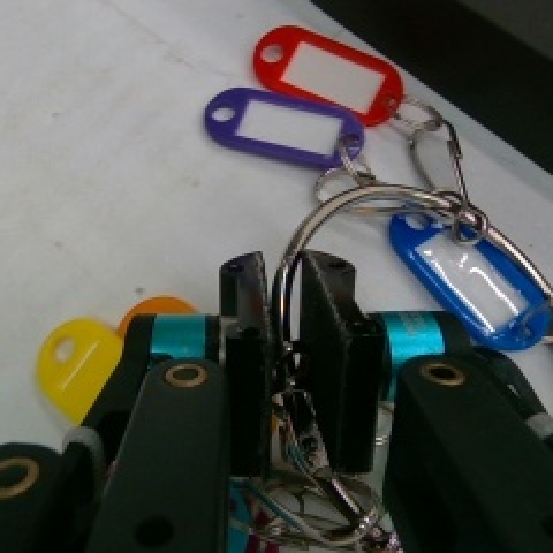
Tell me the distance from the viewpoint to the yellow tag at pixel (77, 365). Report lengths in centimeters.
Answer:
12.1 cm
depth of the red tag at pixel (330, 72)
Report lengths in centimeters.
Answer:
15.4 cm
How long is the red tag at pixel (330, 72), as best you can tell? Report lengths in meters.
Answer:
0.048 m
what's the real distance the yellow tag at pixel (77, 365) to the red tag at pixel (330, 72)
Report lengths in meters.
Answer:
0.113 m
